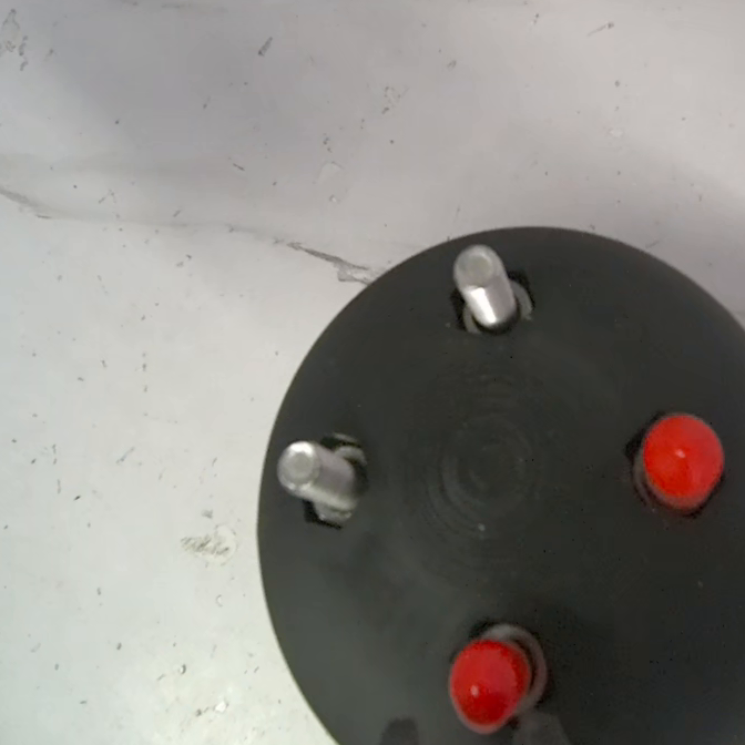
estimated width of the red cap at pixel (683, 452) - 1.2 cm
